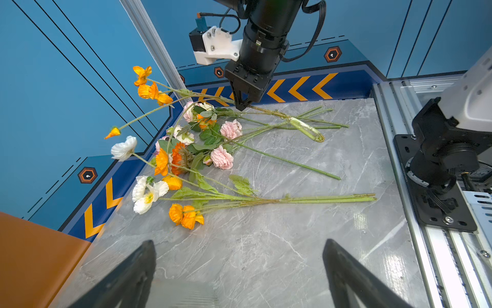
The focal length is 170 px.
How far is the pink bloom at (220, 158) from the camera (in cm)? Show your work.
Actual size ≈ 6.9 cm
Edge pixels: (212, 150), (230, 168)
Apparent size = √((230 - 212)² + (168 - 150)²) = 25 px
Distance from the camera = focal length · actual size / apparent size = 170 · 6.9 / 25 = 46.9 cm
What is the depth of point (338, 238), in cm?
32.4
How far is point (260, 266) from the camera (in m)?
0.332
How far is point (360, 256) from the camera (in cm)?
29.9
